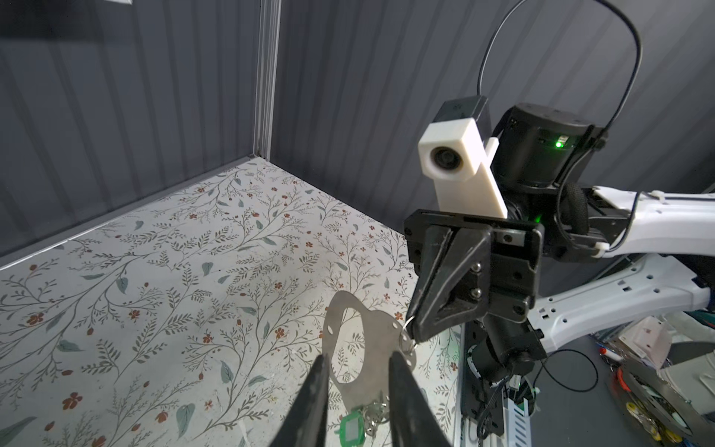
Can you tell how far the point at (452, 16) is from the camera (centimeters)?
50.4 centimeters
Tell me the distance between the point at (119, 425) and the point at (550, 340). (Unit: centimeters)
57.2 centimeters
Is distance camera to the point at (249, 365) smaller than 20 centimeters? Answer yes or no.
no
